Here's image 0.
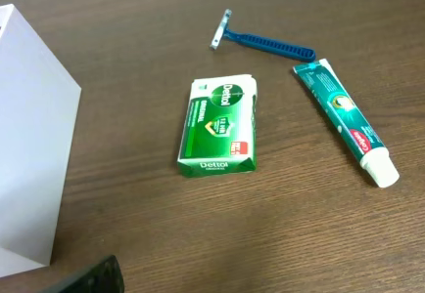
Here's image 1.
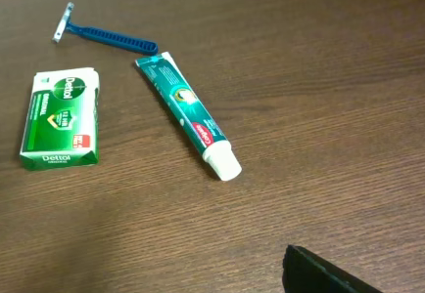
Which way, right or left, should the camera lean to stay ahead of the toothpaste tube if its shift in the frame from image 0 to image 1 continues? left
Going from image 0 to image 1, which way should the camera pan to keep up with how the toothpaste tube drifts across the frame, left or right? left
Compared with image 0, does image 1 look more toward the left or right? right
